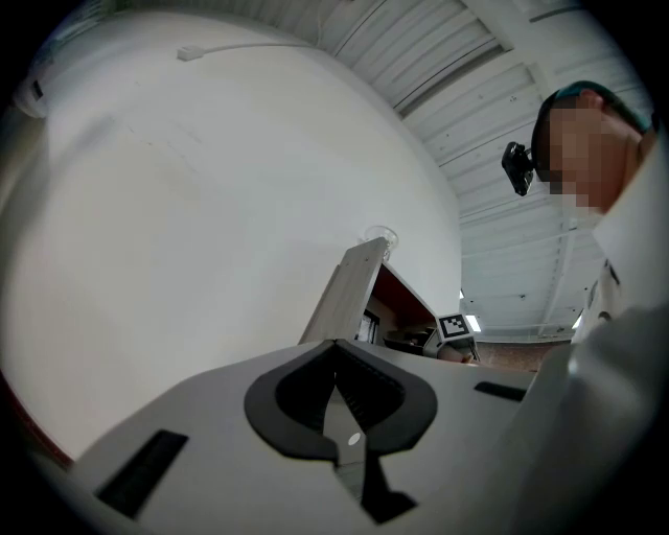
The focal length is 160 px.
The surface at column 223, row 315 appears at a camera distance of 25.1 cm.
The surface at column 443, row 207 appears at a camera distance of 104.3 cm.
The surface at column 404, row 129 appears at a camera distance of 97.6 cm.
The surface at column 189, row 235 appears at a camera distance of 23.5 cm.
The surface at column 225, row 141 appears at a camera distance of 28.4 cm.
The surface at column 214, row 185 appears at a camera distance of 26.9 cm.
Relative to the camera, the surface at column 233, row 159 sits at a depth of 29.5 cm.
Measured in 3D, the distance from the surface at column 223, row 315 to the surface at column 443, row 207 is 143.1 cm.
